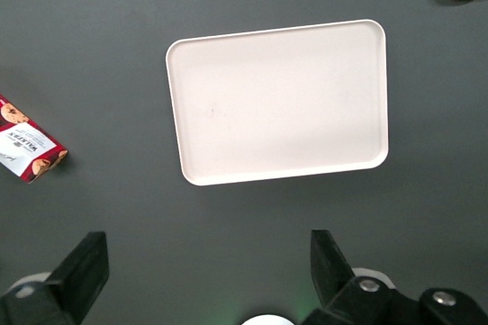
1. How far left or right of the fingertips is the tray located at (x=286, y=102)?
Right: 4.2 inches.
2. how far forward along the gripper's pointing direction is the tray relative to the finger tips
17.0 inches.
